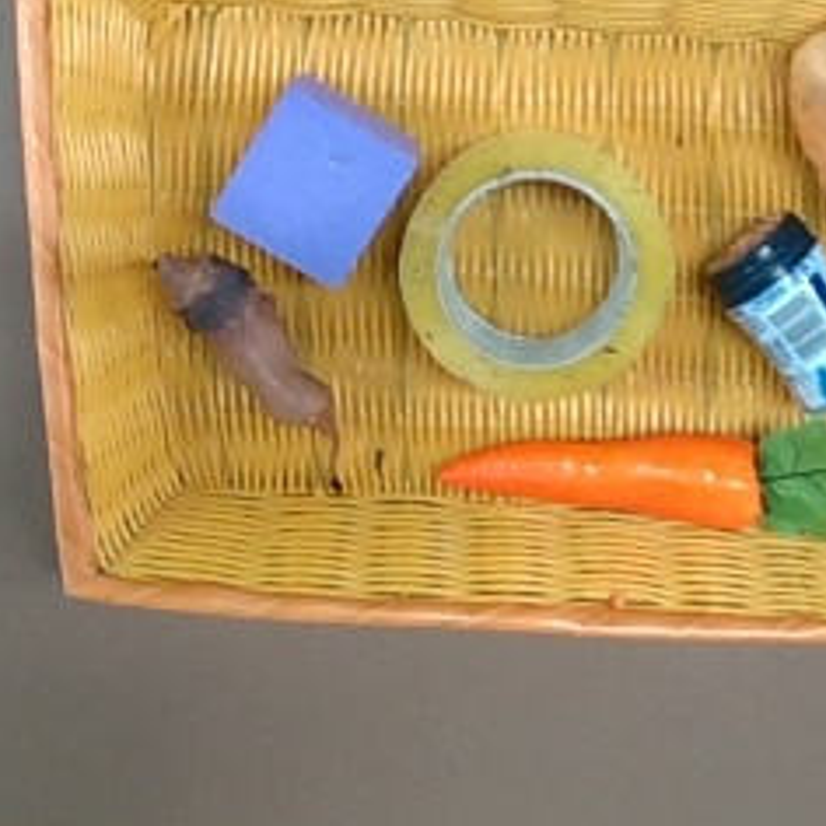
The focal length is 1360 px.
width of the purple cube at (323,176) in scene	5.9 cm
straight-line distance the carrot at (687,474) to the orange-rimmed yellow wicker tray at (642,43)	18.6 cm
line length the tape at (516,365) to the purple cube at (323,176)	12.3 cm
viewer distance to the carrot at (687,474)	59.5 cm
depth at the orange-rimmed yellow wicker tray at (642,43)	57.2 cm
